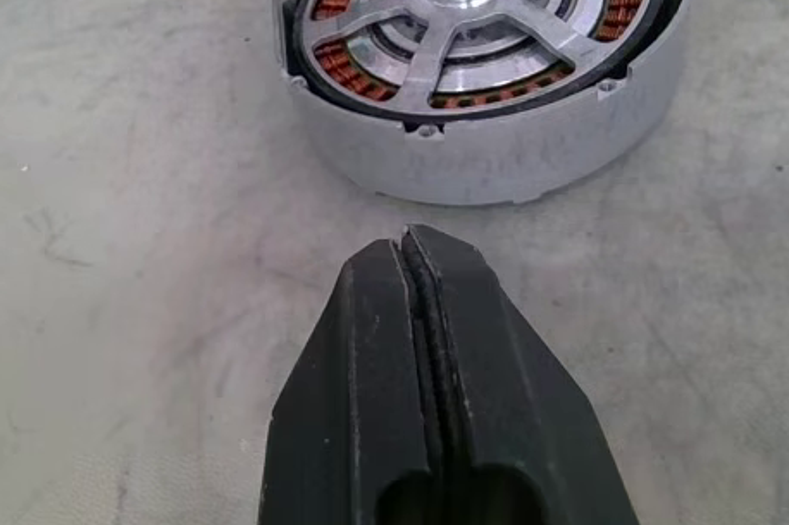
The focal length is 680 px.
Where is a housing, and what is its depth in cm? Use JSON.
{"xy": [486, 143], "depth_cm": 13.5}
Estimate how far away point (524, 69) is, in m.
0.143
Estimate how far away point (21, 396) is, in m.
0.158
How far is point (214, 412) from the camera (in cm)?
14.3
